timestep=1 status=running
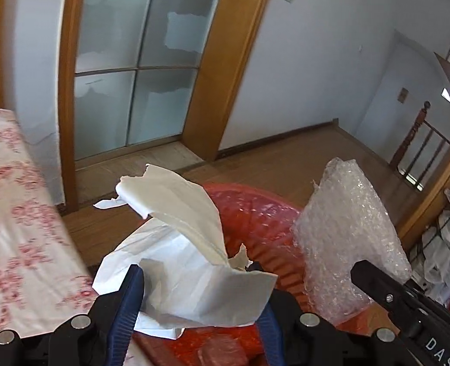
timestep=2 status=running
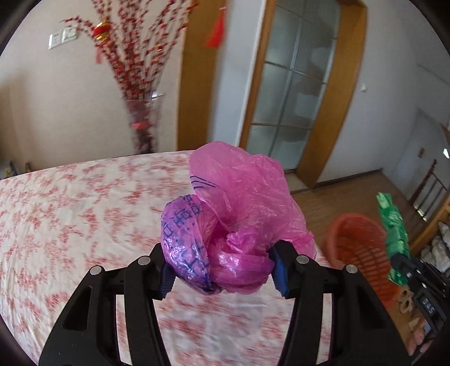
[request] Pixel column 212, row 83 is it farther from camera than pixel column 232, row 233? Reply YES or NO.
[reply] YES.
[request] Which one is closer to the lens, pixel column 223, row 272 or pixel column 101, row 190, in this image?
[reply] pixel column 223, row 272
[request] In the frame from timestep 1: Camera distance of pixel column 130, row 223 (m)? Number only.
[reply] 1.202
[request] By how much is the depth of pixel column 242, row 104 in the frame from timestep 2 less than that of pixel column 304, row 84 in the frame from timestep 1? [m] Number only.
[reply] 1.341
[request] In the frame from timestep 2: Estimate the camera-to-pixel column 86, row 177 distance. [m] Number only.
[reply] 0.317
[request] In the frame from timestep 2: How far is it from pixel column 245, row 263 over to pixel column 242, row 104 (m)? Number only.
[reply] 0.920
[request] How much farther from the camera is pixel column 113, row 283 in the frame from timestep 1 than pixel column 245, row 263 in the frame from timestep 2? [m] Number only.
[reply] 0.035
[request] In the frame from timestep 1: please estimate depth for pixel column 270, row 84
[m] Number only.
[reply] 1.802
